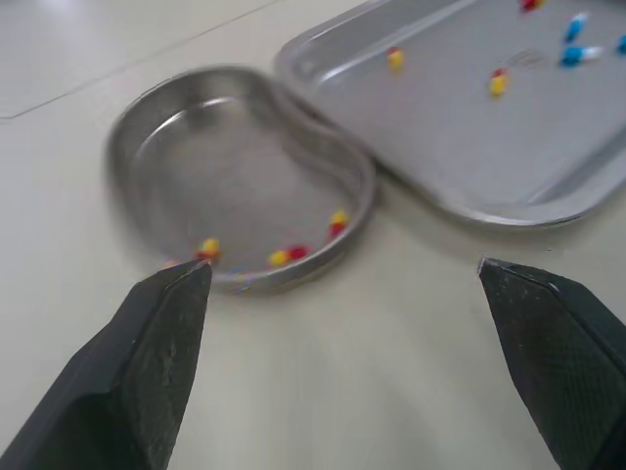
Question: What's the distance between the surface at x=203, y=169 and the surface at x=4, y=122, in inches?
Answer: Roughly 7.6 in in a straight line.

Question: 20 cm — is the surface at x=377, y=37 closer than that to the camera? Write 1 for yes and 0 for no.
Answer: 0

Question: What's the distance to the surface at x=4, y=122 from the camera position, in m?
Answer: Close to 0.297 m.

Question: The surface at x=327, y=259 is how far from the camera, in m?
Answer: Around 0.164 m.

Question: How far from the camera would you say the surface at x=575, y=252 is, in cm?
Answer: I'd say 17.3 cm.

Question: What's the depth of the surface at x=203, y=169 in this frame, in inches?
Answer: 9.3 in or so.

